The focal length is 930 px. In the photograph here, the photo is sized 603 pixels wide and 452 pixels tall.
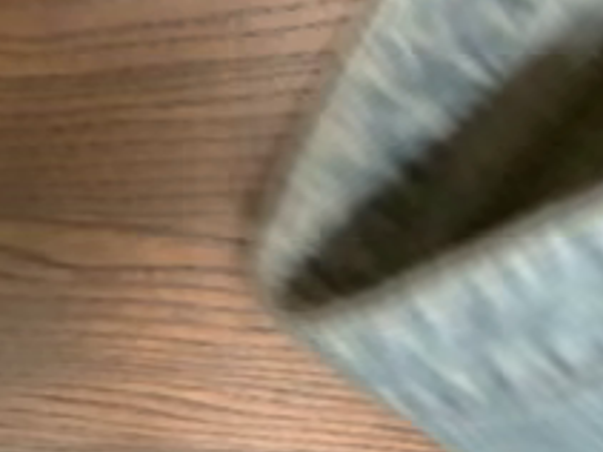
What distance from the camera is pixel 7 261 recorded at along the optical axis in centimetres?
25.6

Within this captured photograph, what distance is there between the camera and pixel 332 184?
0.266m

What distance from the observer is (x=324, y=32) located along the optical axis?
9.90 inches

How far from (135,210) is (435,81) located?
0.089 metres

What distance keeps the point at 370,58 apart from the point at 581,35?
0.187ft

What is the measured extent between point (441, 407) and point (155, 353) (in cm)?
8.6

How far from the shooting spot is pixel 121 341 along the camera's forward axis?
0.271 meters

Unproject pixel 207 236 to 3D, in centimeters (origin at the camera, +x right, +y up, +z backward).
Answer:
(-2.7, -0.3, -26.4)

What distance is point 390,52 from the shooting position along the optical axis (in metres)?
0.256

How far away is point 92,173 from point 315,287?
0.073 m

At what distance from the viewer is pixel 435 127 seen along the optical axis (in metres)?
0.265

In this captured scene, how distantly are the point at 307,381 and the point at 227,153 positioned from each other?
76 millimetres

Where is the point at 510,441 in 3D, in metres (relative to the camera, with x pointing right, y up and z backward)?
(0.060, -0.064, -0.291)

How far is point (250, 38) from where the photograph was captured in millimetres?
248

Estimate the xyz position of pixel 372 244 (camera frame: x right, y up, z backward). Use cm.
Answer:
(1.9, -0.5, -27.3)

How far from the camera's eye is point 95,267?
0.262 m

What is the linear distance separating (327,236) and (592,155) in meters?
0.076

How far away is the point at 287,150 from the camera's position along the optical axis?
0.260 metres
